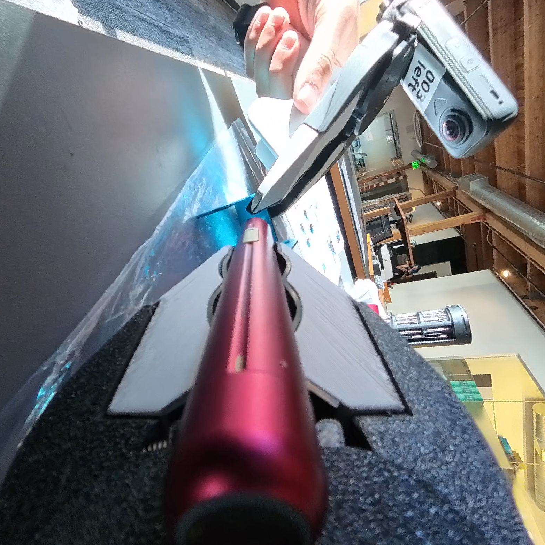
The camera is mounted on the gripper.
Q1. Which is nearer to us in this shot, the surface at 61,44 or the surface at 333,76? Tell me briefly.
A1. The surface at 61,44 is closer.

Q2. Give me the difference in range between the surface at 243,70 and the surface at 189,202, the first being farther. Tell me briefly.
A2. Around 241.8 centimetres, I think.

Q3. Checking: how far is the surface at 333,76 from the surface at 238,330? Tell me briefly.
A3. Looks like 19.4 centimetres.

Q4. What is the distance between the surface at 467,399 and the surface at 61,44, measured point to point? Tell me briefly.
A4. Looks like 562.8 centimetres.

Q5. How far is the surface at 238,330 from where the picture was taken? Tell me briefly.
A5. It's roughly 6.7 centimetres from the lens.

